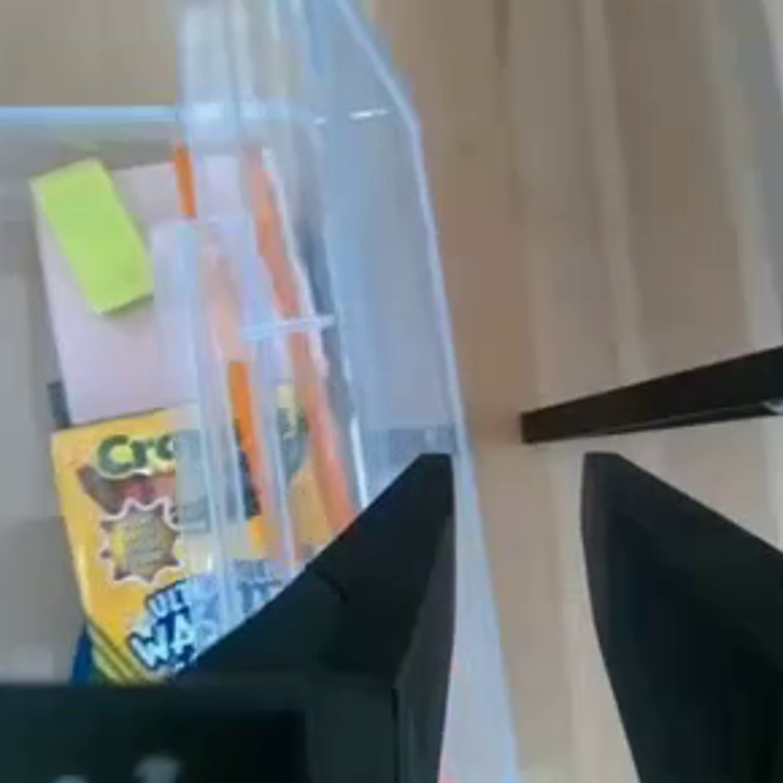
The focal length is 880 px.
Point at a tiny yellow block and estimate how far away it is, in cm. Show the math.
Pixel: (76, 195)
Edges: (63, 167), (131, 302)
Apparent size = √((131 - 63)² + (302 - 167)²) = 151 px
Actual size ≈ 4.6 cm
Distance from the camera = focal length · actual size / apparent size = 880 · 4.6 / 151 = 26.8 cm
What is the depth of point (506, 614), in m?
0.294
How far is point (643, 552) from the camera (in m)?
0.080
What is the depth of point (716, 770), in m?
0.066
